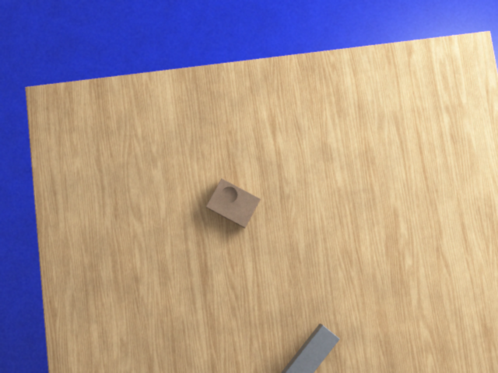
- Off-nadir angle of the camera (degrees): 8
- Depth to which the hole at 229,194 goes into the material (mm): 4
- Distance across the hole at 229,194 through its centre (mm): 27
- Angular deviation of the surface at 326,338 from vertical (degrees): 90
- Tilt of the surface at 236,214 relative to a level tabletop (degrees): 0
